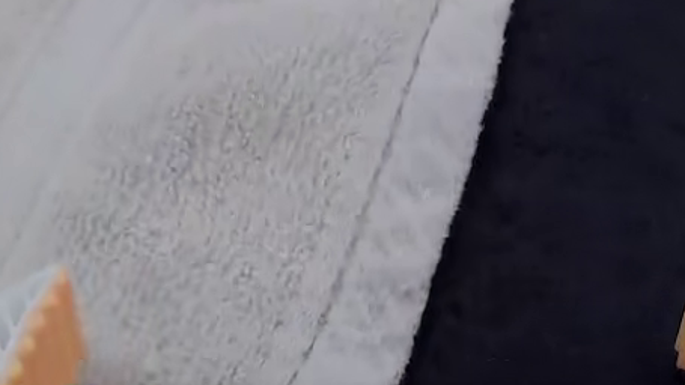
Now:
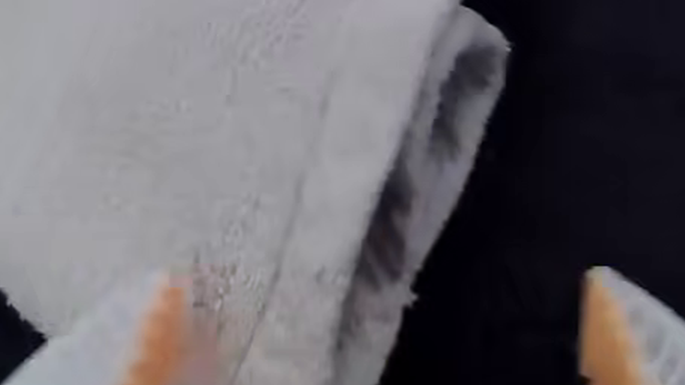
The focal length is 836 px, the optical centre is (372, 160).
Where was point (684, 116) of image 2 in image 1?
out of view
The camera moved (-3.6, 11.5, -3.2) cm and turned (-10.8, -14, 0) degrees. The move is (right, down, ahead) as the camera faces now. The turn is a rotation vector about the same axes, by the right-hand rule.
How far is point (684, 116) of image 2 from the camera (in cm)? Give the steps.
In image 1: out of view, so can't triangulate
Depth ~ 12.6 cm
